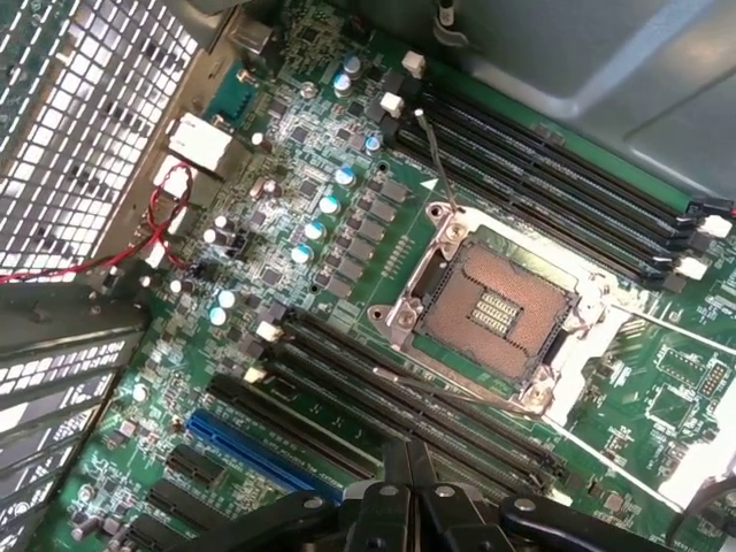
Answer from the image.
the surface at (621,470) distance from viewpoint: 8 in
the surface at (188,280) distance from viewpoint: 9 in
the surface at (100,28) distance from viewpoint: 5 in
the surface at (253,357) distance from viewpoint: 8 in
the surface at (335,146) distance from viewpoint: 9 in
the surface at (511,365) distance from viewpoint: 8 in
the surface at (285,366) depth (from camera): 8 in
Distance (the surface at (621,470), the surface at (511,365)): 3 in
